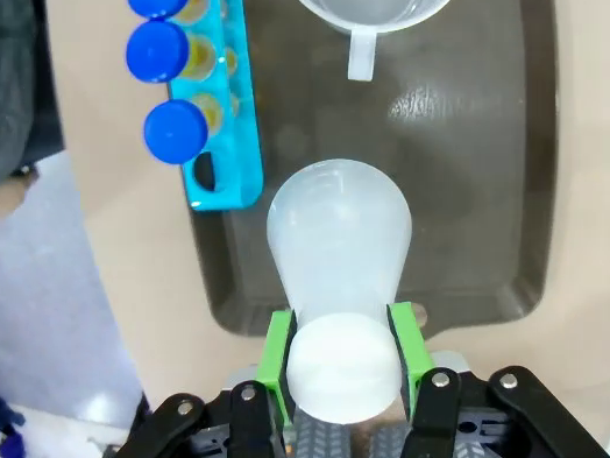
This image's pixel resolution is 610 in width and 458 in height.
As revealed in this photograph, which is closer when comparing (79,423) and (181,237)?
(181,237)

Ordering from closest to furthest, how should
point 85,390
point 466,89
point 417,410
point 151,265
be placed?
point 417,410 < point 466,89 < point 151,265 < point 85,390

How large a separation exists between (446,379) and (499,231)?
0.862ft

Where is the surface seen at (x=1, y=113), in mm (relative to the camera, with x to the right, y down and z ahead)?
(-350, -130, 385)

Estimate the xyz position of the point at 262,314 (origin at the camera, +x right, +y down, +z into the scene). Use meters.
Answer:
(-0.038, 0.076, 0.373)

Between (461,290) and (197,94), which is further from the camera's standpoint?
(461,290)

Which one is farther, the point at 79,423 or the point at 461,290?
the point at 79,423

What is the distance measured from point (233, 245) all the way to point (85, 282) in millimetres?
1437

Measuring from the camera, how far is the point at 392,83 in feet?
0.965

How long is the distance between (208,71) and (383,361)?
205 mm

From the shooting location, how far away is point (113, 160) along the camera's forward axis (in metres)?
0.346

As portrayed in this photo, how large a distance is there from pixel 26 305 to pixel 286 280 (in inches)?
77.36

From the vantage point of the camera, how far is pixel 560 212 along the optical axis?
1.056 ft

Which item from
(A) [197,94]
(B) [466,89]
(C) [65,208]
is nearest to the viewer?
(A) [197,94]

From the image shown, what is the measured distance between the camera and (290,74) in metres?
0.299

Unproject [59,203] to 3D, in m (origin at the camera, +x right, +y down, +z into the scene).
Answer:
(-0.919, -0.091, 1.402)

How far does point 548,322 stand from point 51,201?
160.1 cm

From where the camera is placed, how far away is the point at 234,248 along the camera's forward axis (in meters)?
0.360

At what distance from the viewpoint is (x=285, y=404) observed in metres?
0.117

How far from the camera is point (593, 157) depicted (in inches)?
11.81

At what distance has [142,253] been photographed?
37.8 centimetres

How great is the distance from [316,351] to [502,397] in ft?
0.184

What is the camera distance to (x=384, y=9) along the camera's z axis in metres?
0.273
